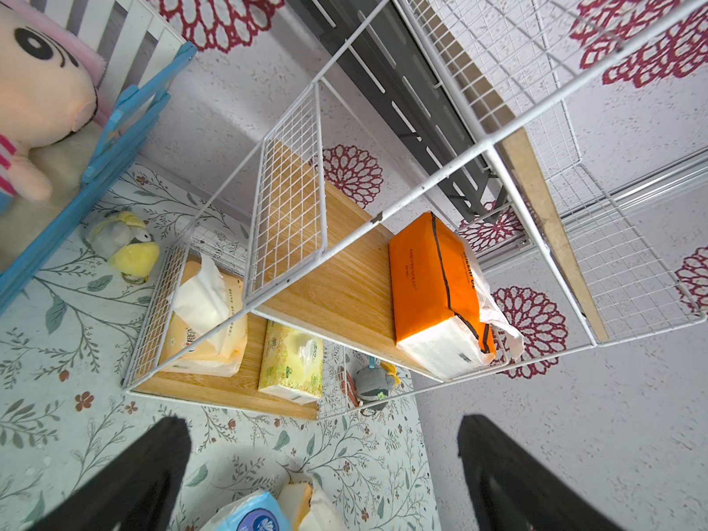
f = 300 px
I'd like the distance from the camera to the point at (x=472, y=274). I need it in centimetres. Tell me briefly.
From the viewpoint of this photo, the point at (x=472, y=274) is 34.7 cm away.

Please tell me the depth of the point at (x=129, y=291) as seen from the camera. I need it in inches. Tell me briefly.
The estimated depth of the point at (x=129, y=291) from the camera is 14.2 in.

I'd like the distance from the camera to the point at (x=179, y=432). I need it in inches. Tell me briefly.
The distance from the camera to the point at (x=179, y=432) is 3.2 in.

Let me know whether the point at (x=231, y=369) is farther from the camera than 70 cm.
No

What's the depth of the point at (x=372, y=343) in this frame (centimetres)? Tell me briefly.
The range from the camera to the point at (x=372, y=343) is 28.4 cm.

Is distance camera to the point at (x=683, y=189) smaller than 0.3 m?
No

